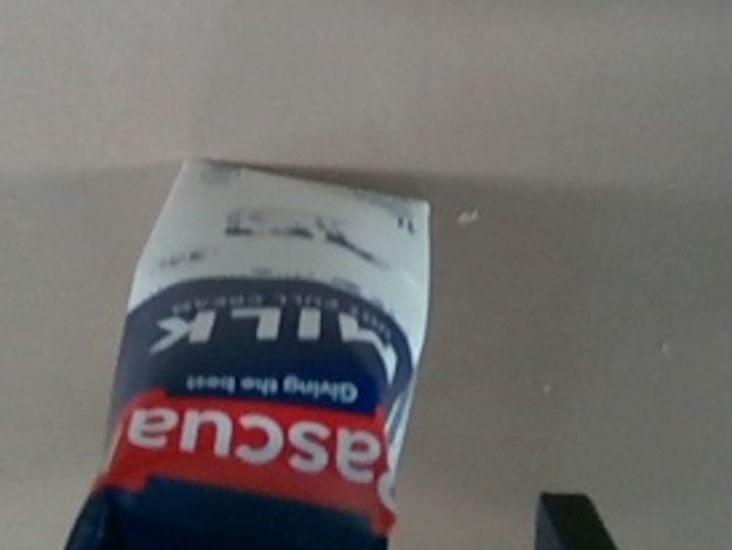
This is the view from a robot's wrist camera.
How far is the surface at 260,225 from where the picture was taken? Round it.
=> ~0.24 m.
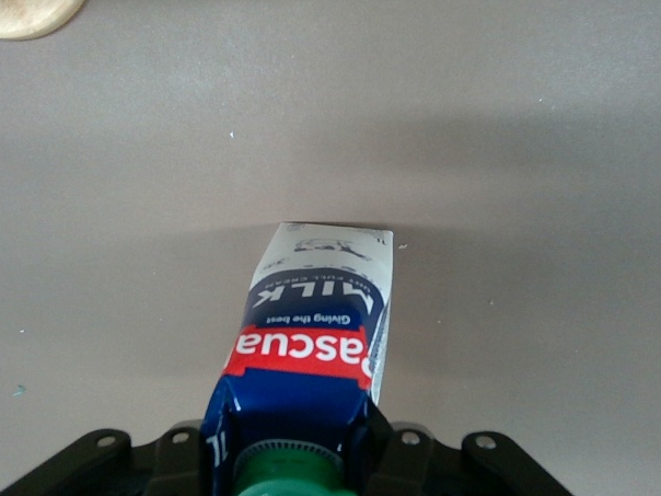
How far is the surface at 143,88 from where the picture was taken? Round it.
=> ~0.26 m.
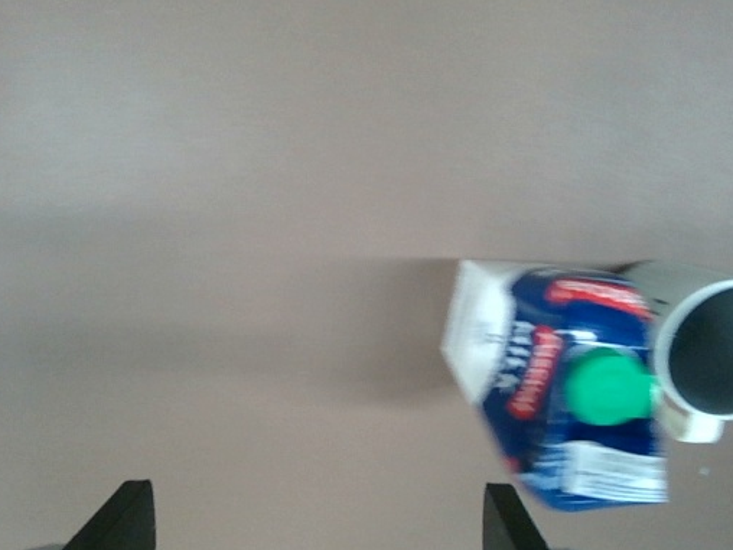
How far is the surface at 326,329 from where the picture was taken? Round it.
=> ~0.42 m.
